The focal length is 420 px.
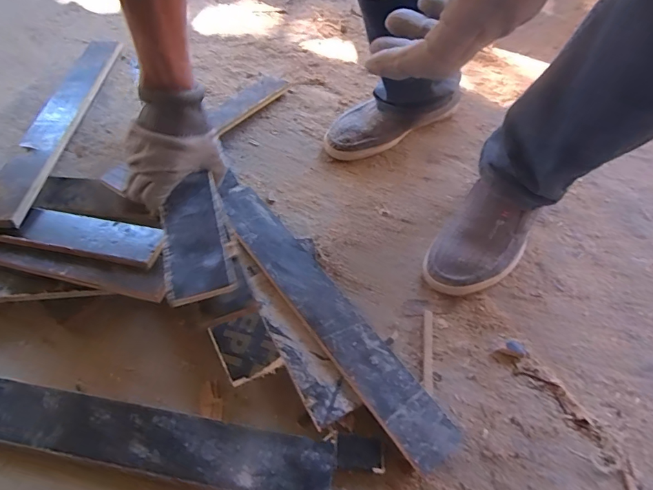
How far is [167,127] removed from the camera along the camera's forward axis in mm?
449

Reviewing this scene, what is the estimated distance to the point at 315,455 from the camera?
0.447m

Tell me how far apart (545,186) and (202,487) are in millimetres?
511

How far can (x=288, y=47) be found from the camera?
886mm

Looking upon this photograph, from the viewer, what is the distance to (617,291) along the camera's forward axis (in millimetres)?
573

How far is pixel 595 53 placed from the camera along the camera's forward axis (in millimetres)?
384

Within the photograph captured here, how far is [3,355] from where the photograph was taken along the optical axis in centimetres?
50.2

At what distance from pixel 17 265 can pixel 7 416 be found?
181mm

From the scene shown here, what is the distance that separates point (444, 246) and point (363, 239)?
114mm

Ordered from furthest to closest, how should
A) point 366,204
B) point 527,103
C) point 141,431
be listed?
point 366,204 → point 527,103 → point 141,431

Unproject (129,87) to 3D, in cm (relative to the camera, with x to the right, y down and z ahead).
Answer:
(-40.0, -32.0, 81.1)

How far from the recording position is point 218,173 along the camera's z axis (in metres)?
0.508

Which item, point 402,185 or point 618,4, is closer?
point 618,4

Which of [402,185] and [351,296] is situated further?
[402,185]

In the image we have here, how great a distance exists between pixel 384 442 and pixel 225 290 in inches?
9.17

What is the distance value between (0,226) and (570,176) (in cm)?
71.5

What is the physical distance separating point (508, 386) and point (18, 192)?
2.249 feet

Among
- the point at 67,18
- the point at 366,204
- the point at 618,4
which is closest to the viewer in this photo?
the point at 618,4

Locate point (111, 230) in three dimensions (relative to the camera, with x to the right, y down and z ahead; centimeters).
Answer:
(-29.4, -2.1, 55.4)

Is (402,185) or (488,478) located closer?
(488,478)

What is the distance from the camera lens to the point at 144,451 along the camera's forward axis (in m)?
0.443

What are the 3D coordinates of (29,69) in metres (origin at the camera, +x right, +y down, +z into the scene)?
(-0.652, -0.386, 0.862)

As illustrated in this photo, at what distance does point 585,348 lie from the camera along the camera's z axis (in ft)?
1.759
